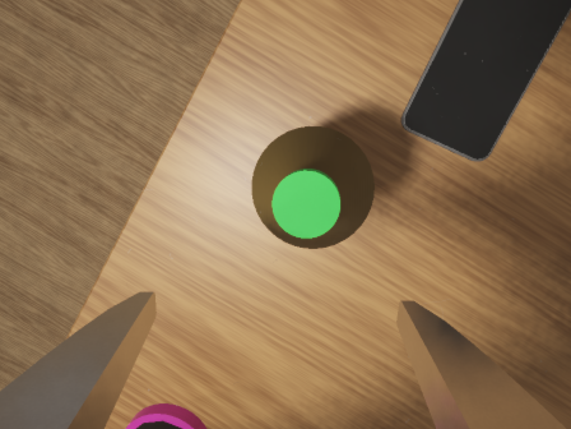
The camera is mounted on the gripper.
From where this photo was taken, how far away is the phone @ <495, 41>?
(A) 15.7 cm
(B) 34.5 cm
B
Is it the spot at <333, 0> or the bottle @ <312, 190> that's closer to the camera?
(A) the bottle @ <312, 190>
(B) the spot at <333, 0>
A
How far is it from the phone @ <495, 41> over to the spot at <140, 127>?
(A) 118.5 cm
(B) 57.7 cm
A
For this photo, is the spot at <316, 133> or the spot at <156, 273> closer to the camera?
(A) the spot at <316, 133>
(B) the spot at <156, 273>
A
